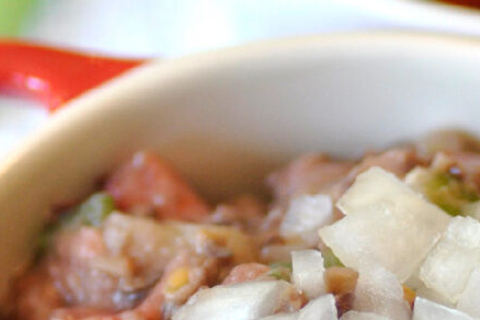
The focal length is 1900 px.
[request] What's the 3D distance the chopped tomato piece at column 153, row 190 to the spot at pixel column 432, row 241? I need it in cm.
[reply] 4.3 centimeters
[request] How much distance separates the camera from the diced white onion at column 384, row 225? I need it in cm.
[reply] 20.6 centimeters
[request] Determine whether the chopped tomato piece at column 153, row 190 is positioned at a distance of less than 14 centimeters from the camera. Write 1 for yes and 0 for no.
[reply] 0
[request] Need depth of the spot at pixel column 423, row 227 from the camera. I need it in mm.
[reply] 206 millimeters
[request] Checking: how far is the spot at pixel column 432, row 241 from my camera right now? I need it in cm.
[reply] 20.5 centimeters
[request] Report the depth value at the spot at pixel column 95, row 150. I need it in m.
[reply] 0.230 meters
